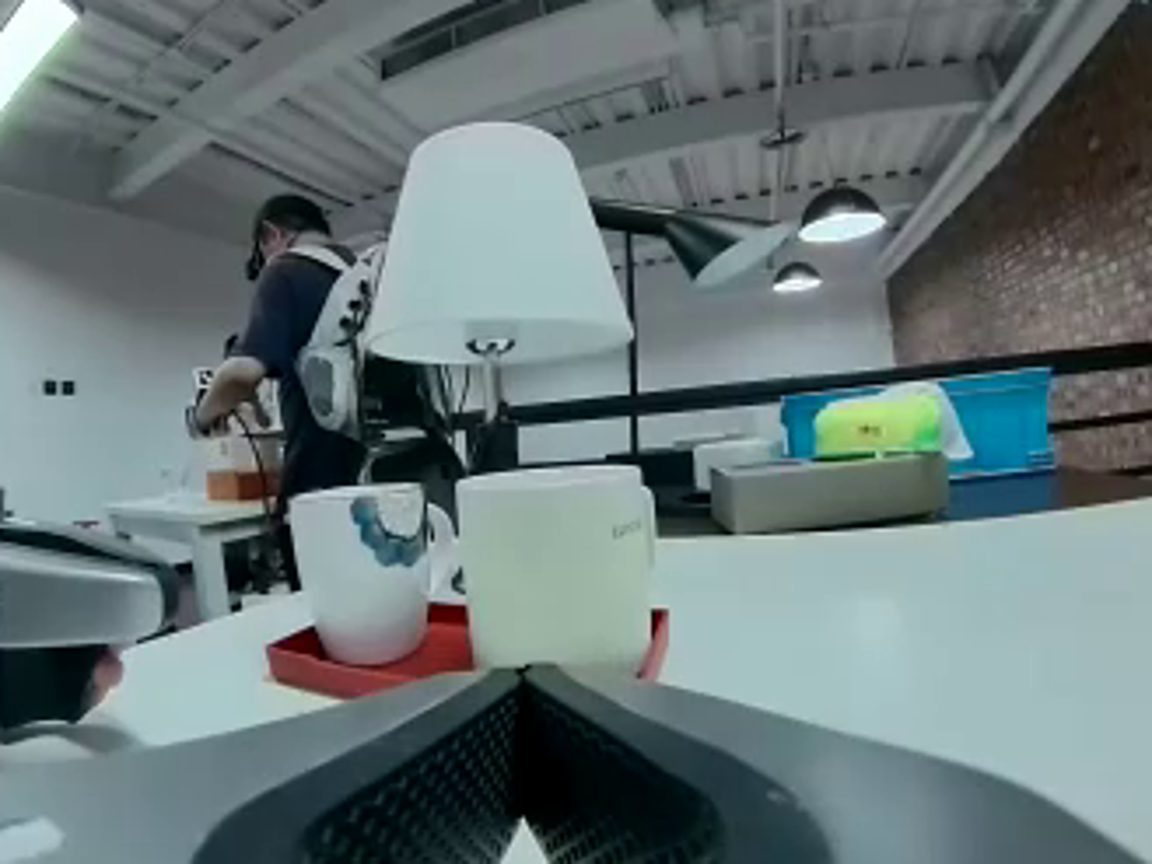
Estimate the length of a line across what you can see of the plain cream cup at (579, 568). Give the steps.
Real size ≈ 8.4 cm
Endpoints: (463, 568), (653, 568)
Size in the image = 653 − 463 = 190 px
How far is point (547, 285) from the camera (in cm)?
34.5
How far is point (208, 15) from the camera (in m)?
2.049
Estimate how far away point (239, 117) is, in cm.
251.9
